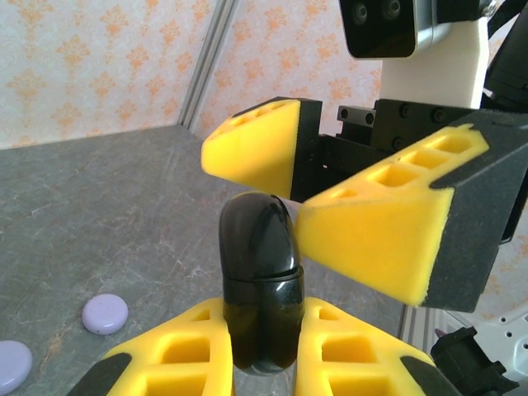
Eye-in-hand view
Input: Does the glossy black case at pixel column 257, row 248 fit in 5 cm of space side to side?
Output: yes
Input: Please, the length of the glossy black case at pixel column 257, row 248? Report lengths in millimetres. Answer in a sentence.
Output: The longest side of the glossy black case at pixel column 257, row 248 is approximately 44 mm.
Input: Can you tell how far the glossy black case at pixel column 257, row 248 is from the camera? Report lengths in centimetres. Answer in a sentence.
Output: Seen from the camera, the glossy black case at pixel column 257, row 248 lies at a depth of 7.3 cm.
